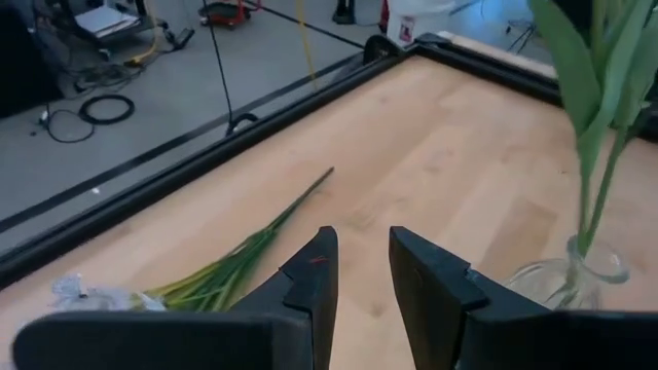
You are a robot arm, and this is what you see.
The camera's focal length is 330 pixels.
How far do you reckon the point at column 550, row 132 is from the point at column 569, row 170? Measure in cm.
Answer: 9.7
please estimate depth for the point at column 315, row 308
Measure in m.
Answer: 0.062
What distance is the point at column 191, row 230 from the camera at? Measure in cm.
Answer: 34.4
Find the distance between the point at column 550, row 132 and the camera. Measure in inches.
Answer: 20.9
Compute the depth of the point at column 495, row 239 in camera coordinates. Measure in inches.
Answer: 14.4
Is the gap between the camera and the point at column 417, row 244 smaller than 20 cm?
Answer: yes
